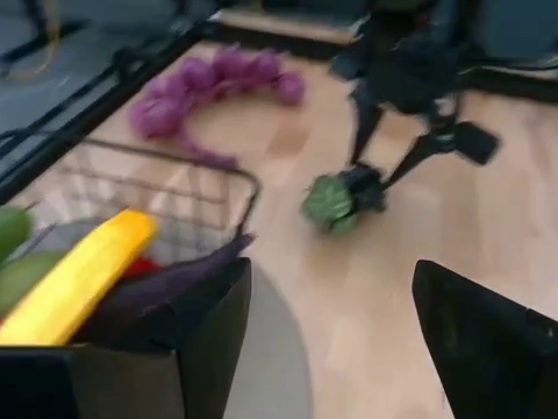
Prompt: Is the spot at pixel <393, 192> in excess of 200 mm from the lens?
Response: yes

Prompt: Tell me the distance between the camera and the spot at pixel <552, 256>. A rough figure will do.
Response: 402 mm

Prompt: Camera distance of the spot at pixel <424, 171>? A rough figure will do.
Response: 512 mm

